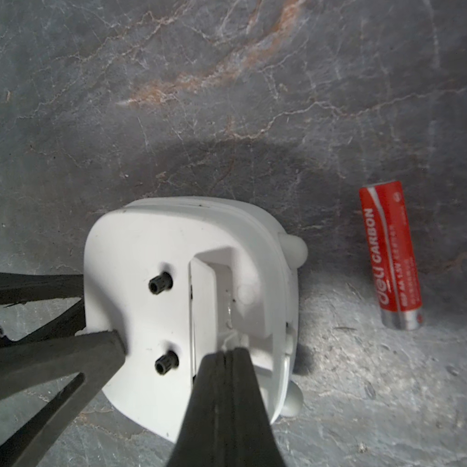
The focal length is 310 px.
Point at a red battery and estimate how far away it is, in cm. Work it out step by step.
Position in the image: (387, 227)
Edges: (378, 184), (404, 329)
Apparent span = sqrt((404 - 378)**2 + (329 - 184)**2) = 147 px
Real span ~ 4.7 cm
Distance from the camera = focal length * real span / apparent span = 310 * 4.7 / 147 = 9.9 cm
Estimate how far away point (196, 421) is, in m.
0.07
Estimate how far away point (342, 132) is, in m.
0.12
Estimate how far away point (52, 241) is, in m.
0.21
